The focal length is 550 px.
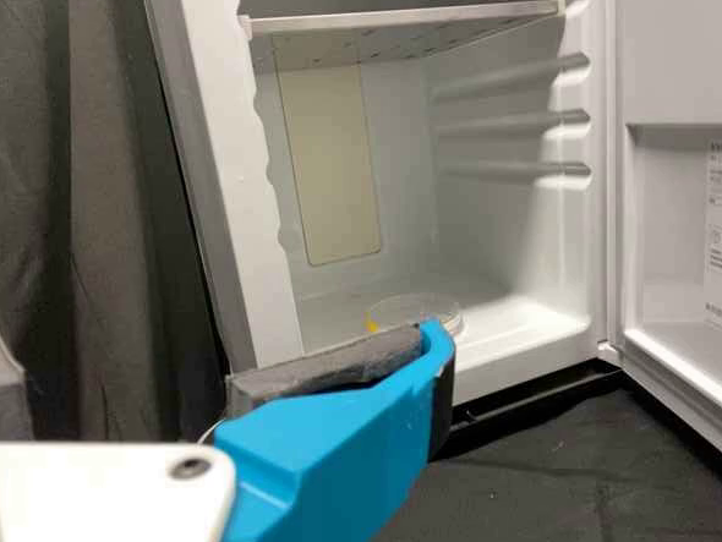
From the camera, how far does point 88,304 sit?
2.373 feet

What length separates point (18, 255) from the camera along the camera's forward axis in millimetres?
687

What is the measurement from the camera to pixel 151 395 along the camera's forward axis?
75.5 cm

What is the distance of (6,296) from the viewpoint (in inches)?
26.81

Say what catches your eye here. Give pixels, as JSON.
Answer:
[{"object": "clear round dish", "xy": [416, 307]}]
